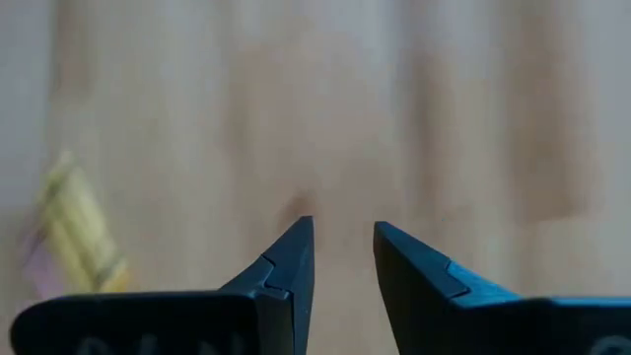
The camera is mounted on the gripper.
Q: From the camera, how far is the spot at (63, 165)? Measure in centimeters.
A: 19.3 cm.
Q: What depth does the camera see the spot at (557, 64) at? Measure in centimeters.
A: 16.3 cm.
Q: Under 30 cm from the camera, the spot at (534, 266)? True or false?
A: True.
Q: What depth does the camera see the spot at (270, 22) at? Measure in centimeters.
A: 17.9 cm.
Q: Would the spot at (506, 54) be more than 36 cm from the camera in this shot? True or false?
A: False.
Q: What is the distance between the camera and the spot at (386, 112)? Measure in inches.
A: 6.8 in.
